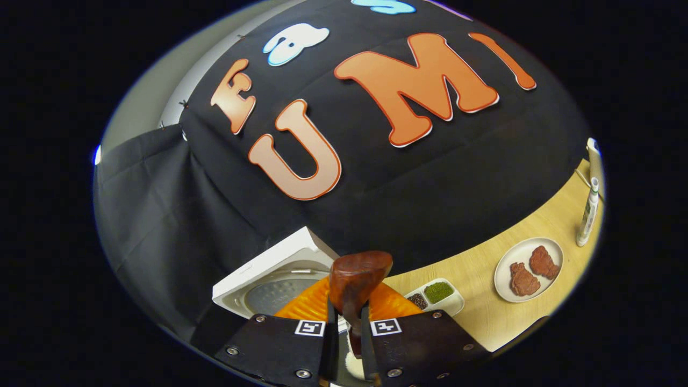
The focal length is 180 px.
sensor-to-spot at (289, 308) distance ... 8cm
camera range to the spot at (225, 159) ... 64cm
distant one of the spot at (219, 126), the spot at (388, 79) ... the spot at (219, 126)
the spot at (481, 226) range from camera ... 44cm
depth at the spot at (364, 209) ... 55cm
